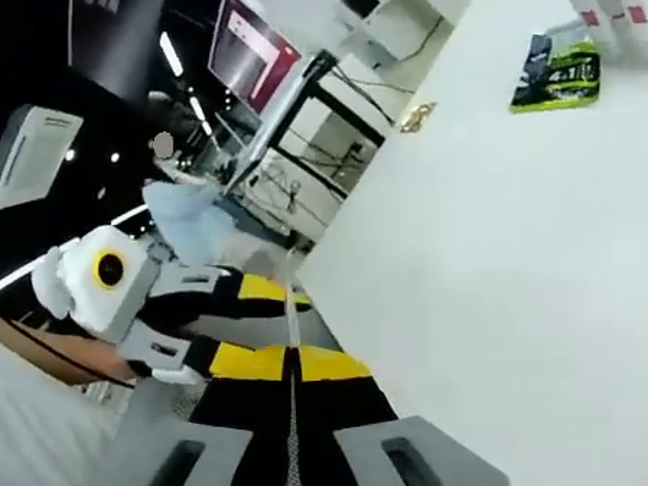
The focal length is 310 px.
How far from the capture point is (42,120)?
57.46 inches

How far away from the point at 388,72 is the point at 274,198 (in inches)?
112.84

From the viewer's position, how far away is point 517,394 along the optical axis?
0.455 ft

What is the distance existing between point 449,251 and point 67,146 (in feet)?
10.68

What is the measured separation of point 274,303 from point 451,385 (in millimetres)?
136

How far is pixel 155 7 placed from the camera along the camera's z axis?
44.3cm

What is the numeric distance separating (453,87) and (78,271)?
1.705 feet

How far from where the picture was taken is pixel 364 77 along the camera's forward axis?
1.84 metres

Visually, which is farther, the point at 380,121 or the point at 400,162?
the point at 380,121

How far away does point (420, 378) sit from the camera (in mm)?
208

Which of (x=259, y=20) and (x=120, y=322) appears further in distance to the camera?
(x=259, y=20)

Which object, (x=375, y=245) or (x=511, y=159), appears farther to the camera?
(x=375, y=245)

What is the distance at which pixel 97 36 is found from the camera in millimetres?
503

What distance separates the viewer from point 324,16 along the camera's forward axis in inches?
138.55

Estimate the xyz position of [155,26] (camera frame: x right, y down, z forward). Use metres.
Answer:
(-0.379, -0.493, 0.488)

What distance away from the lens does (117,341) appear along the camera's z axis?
0.16 metres

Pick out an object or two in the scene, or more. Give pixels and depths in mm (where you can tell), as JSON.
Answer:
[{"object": "tabletop", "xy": [521, 305], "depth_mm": 172}, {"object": "sachet", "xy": [557, 75]}]

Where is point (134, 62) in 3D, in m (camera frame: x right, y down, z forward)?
(-0.490, -0.469, 0.584)
